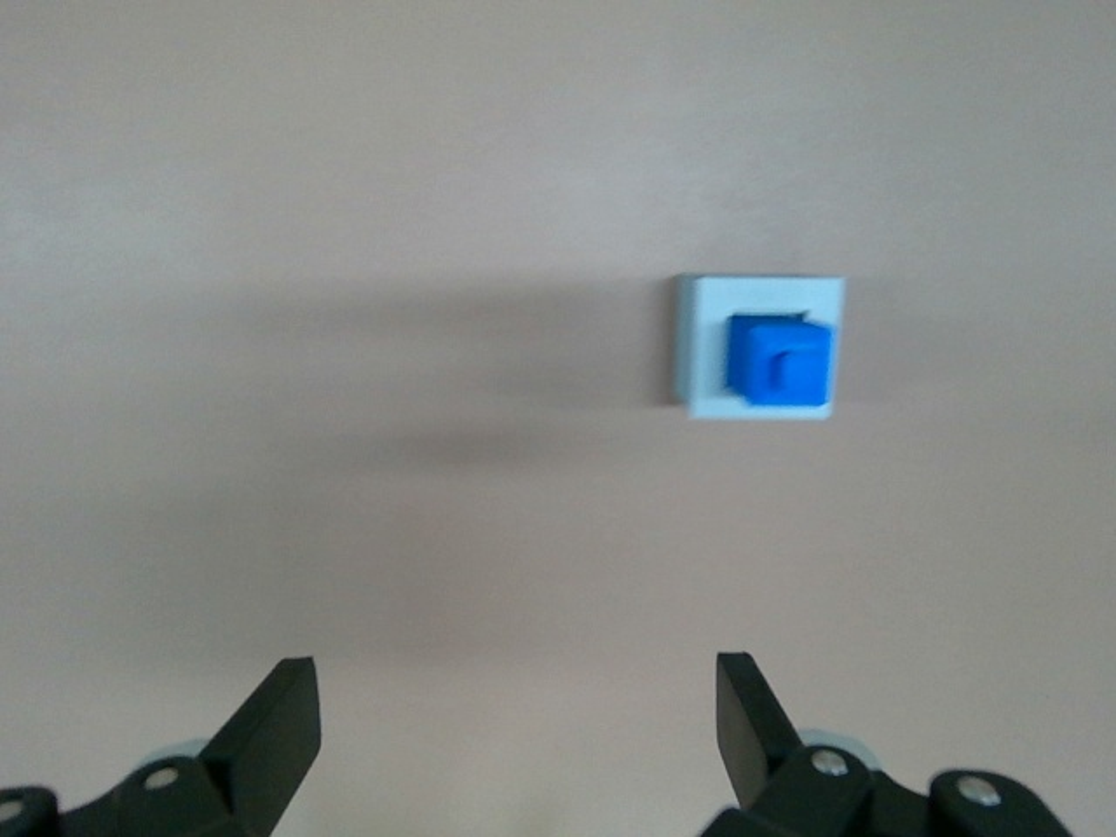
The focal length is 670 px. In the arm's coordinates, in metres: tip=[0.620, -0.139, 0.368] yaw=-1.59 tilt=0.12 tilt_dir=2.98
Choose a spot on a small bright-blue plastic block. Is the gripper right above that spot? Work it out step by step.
Small bright-blue plastic block: pixel (776, 353)
Spot straight below the gripper: (562, 372)
Gap right in the picture ≈ 0.125 m
Gap up in the picture ≈ 0.031 m
Picture right, in the arm's axes = (cos(yaw), sin(yaw)) = (cos(-1.59), sin(-1.59)) = (-0.019, -1.000)
Picture up, in the arm's axes = (-sin(yaw), cos(yaw)) = (1.000, -0.019)
Move = gap right × picture right + gap up × picture up = 0.125 × (-0.019, -1.000) + 0.031 × (1.000, -0.019) = (0.029, -0.126) m
Target = tip + move = (0.620, -0.139) + (0.029, -0.126) = (0.649, -0.265) m
Distance to move = √(0.029² + (-0.126)²) = 0.129 m
Lined up (within 0.02 m)? 0.129 ≥ 0.02, so no
